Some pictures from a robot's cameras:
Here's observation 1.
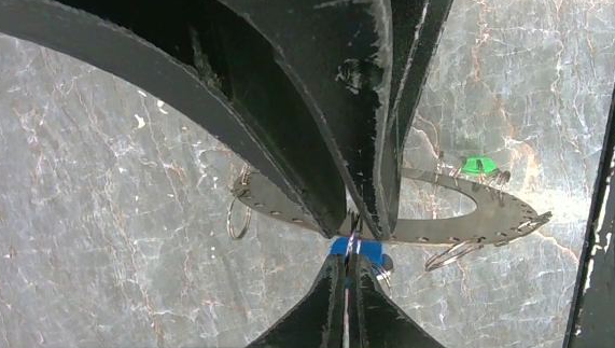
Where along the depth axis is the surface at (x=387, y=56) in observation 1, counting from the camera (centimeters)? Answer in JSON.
{"answer_cm": 8}

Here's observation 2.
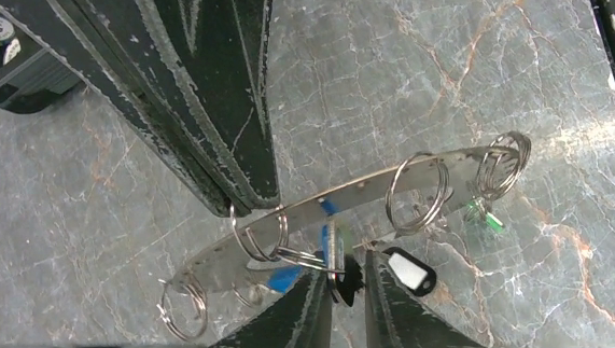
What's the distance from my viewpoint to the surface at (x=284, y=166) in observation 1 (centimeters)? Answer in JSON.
{"answer_cm": 12}

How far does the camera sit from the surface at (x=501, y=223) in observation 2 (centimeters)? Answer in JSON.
{"answer_cm": 29}

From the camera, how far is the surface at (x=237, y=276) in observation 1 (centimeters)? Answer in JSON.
{"answer_cm": 40}

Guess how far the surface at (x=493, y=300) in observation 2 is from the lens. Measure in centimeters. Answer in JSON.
{"answer_cm": 28}

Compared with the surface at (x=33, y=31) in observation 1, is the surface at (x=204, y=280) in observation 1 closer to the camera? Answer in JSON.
{"answer": false}

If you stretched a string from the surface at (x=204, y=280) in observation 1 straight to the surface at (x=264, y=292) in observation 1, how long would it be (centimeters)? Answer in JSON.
{"answer_cm": 5}

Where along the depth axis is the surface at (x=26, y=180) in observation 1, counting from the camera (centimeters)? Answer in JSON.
{"answer_cm": 43}

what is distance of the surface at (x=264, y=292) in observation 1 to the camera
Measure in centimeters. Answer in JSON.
{"answer_cm": 40}

